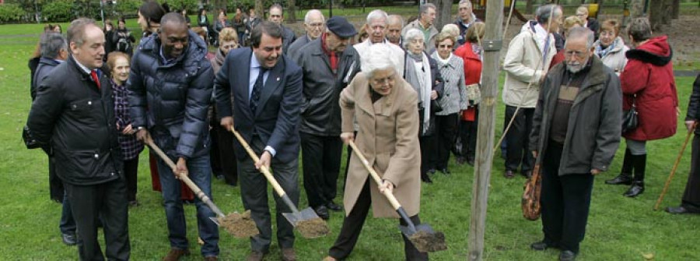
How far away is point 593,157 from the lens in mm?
4410

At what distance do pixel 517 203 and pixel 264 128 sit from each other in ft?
10.7

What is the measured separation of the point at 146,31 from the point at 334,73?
186cm

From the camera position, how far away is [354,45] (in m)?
6.43

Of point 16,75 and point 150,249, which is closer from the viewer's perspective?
point 150,249

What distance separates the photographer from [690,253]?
504 centimetres

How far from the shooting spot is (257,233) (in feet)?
13.3

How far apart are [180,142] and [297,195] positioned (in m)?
1.06

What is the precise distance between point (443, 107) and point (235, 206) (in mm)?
2810

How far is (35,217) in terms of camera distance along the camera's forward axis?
18.8ft

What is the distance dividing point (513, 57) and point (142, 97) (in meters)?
4.30

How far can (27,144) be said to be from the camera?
4.79 meters

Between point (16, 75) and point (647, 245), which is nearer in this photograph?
point (647, 245)

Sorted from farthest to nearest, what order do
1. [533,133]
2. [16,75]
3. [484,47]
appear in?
1. [16,75]
2. [533,133]
3. [484,47]

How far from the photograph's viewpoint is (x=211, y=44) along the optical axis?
21.5 metres

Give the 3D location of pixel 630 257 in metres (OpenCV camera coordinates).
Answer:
(2.49, 1.13, 4.97)

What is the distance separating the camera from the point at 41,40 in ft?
16.8

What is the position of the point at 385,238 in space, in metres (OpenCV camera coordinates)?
(0.34, 1.03, 5.35)

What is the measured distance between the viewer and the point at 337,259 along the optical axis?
4.81 meters

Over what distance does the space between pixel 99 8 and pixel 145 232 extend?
38767mm

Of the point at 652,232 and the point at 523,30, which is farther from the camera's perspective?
the point at 523,30

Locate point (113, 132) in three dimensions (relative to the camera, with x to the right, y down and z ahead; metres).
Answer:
(-1.71, 0.01, 4.05)

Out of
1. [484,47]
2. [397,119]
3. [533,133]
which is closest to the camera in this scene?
[484,47]
